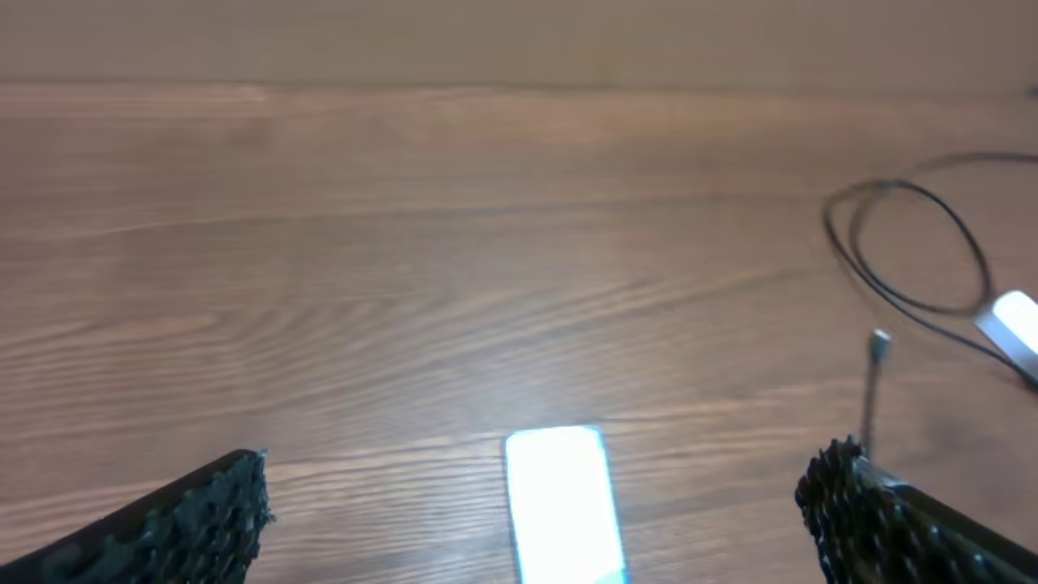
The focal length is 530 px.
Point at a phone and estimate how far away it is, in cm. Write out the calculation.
Pixel: (557, 464)
Edges: (512, 516), (613, 500)
Size in pixels = √((613 - 512)² + (516 - 500)²) = 102 px
Real size ≈ 7.7 cm
Distance from the camera = focal length × real size / size in pixels = 530 × 7.7 / 102 = 40.0 cm
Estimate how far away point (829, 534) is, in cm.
8.8
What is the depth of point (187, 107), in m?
0.498
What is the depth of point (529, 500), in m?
0.385
